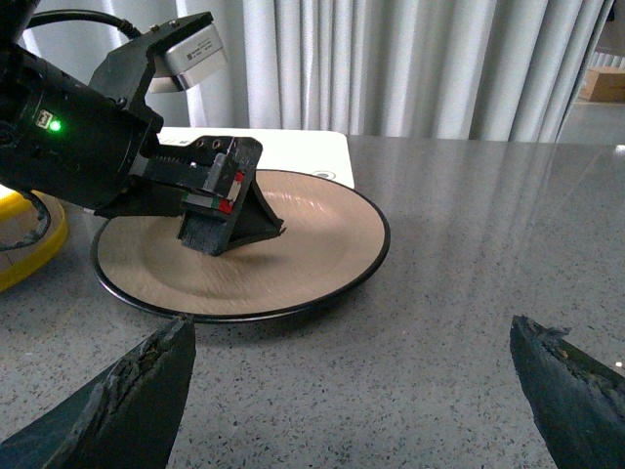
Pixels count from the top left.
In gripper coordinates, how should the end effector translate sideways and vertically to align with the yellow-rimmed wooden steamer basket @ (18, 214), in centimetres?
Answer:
Left 24.1 cm; down 6.5 cm.
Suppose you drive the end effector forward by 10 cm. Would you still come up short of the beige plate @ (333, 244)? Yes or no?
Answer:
Yes.
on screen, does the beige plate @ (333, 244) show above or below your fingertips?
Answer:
Above.
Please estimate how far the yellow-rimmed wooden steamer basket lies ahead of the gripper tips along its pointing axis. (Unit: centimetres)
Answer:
19.6 cm.
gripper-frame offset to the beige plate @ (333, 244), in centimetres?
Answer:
Right 0.8 cm; down 9.3 cm; forward 19.6 cm.
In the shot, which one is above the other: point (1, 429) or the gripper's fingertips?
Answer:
The gripper's fingertips.
